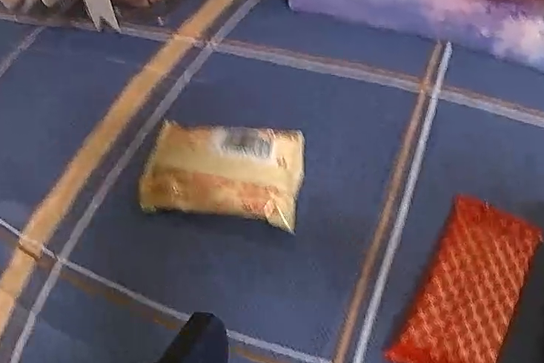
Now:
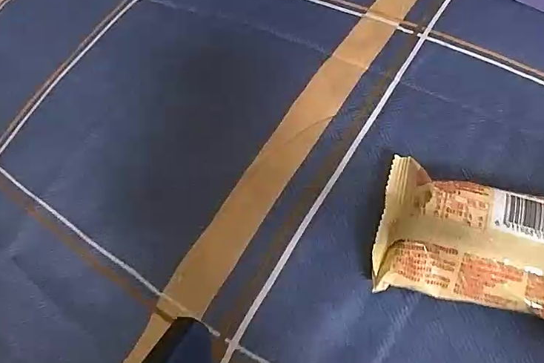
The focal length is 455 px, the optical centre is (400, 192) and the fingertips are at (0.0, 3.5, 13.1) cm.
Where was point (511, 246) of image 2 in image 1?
[225, 163]
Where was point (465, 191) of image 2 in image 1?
[195, 130]
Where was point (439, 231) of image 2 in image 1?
[175, 158]
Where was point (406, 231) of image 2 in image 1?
[157, 163]
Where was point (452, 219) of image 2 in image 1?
[183, 149]
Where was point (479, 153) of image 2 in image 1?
[236, 117]
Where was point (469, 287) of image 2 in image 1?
[200, 198]
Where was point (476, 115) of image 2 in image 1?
[240, 93]
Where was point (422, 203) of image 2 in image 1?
[169, 144]
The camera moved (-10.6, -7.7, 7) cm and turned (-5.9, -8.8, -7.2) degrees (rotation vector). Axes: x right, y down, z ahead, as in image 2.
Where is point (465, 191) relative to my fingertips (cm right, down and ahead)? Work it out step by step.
Match in image 1: (195, 130)
Lens distortion: too large to triangulate
Depth by eye ≈ 19.9 cm
Right of the camera = (x − centre x) × depth ÷ focal length = (465 − 400) × 19.9 ÷ 455 = 2.8 cm
Down from the camera = (y − centre y) × depth ÷ focal length = (191 − 192) × 19.9 ÷ 455 = 0.0 cm
From the fingertips = (right, down, depth) − fingertips = (2.8, 0.0, 19.9) − (0.0, 3.5, 13.1) = (2.8, -3.5, 6.8) cm
Would closing now pinch that exact spot? no
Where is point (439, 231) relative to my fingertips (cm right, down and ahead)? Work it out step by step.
Match in image 1: (175, 158)
Lens distortion: too large to triangulate
Depth by eye ≈ 19.1 cm
Right of the camera = (x − centre x) × depth ÷ focal length = (439 − 400) × 19.1 ÷ 455 = 1.6 cm
Down from the camera = (y − centre y) × depth ÷ focal length = (231 − 192) × 19.1 ÷ 455 = 1.6 cm
From the fingertips = (right, down, depth) − fingertips = (1.6, 1.6, 19.1) − (0.0, 3.5, 13.1) = (1.6, -1.9, 6.0) cm
Would closing now pinch that exact spot? no
